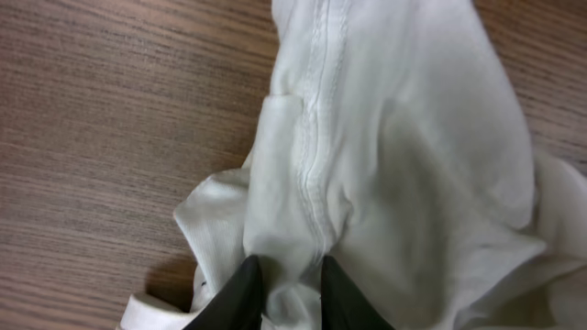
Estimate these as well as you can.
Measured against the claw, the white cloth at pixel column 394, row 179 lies right.
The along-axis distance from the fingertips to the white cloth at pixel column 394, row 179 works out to 36 mm.
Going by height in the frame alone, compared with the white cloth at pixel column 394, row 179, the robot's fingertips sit lower.
